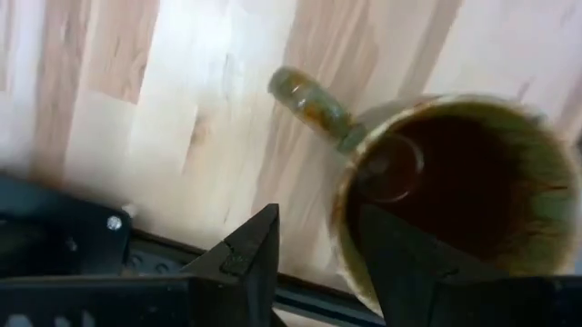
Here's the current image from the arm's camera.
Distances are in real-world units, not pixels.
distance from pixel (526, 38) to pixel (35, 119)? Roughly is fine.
369 mm.
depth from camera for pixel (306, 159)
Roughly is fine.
231 mm.
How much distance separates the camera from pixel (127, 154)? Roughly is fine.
214 mm.
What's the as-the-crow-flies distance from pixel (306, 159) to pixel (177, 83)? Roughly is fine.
108 mm.
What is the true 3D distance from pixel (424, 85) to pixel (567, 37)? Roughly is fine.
123 mm.
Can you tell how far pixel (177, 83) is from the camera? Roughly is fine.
205 mm.
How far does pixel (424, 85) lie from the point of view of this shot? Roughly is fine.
231 mm.
